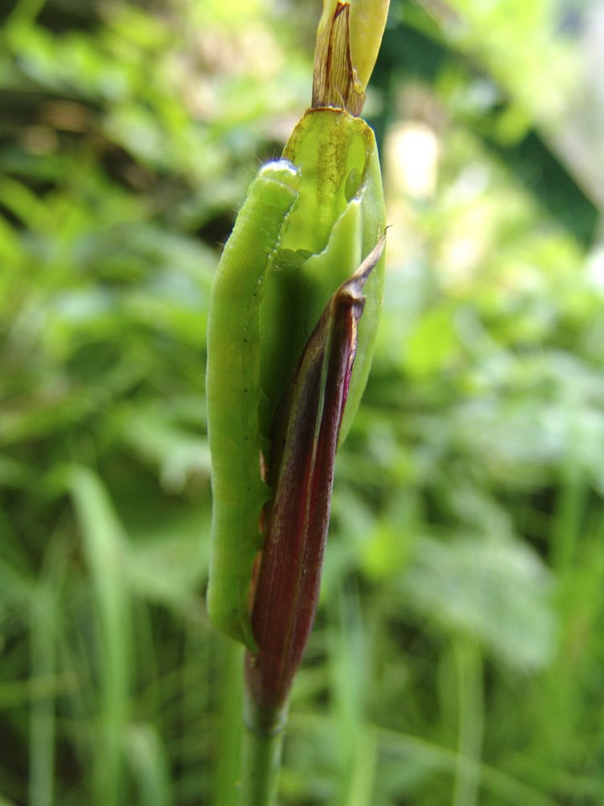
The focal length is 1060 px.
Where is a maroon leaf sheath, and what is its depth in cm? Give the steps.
Position in the image: (302, 499)
Edge pixels: (257, 730), (383, 238)
Size in the image = sqrt((383 - 257)^2 + (730 - 238)^2) = 508 px
Actual size ≈ 3.6 cm
Distance from the camera = focal length * actual size / size in the image = 1060 * 3.6 / 508 = 7.5 cm
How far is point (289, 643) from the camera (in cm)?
8.0
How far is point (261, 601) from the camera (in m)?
0.08
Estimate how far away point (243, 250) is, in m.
0.07
